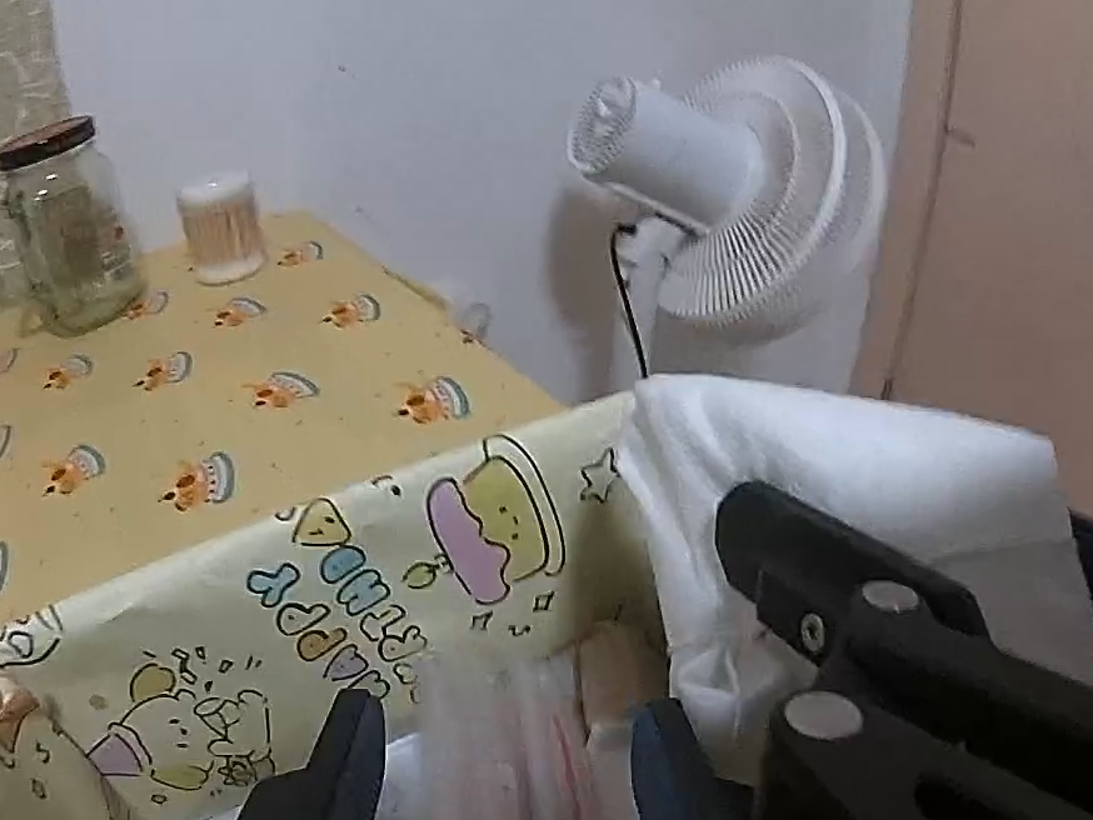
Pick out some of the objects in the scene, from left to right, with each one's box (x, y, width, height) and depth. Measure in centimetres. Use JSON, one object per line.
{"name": "cotton swab container", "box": [178, 171, 88, 114], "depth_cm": 47.2}
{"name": "white fan", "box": [568, 58, 319, 286], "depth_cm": 59.3}

